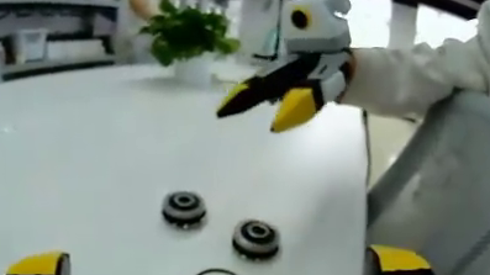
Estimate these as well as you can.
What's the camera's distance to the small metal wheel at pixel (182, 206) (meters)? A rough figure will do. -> 0.24 meters
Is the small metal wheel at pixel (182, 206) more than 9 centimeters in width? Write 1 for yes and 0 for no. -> 0
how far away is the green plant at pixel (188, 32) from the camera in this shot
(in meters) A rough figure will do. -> 0.82 meters
